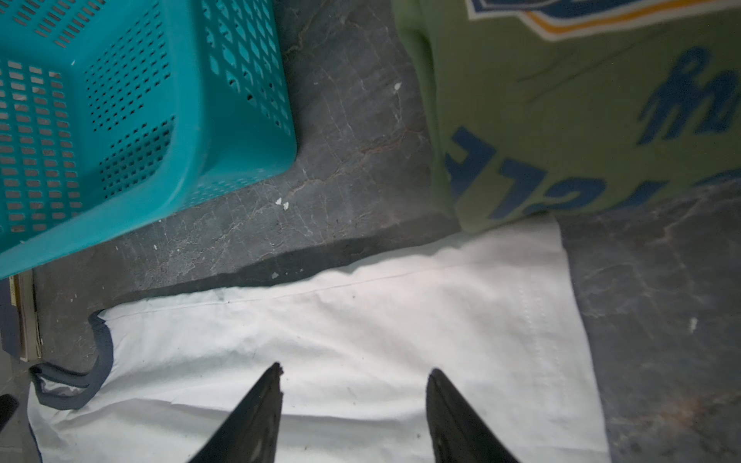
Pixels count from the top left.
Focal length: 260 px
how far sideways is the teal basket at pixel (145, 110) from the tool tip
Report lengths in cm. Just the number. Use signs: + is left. 20.1
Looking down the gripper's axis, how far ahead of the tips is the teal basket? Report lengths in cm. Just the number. 20.0
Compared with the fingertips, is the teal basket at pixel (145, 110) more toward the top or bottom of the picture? top
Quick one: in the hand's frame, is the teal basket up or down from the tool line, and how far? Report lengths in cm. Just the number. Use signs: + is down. -7.5
